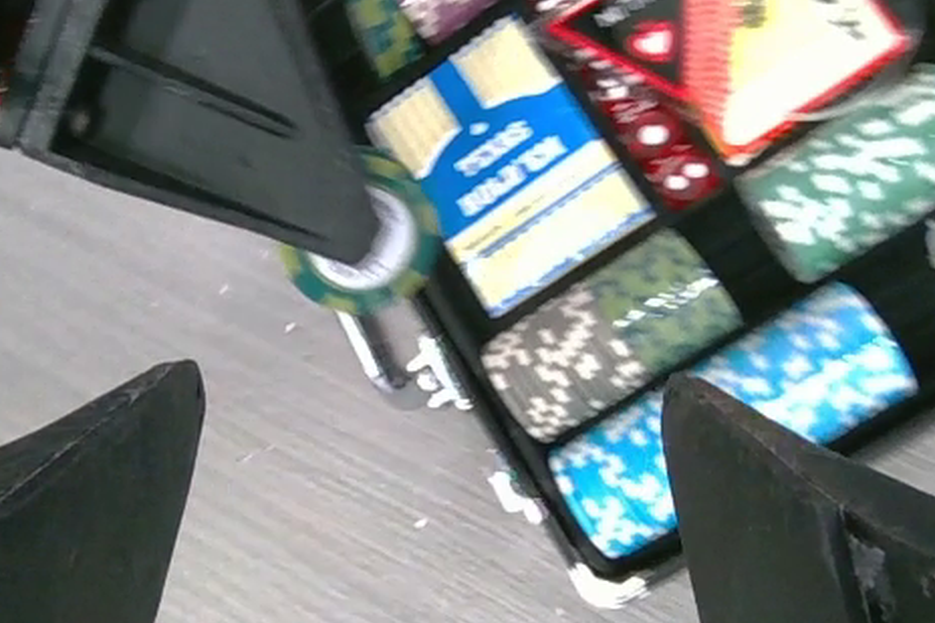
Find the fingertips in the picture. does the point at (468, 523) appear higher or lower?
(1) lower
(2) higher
1
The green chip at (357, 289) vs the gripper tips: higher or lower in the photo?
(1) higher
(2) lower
1
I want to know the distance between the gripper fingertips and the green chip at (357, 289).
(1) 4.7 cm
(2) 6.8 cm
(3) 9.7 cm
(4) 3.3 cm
2
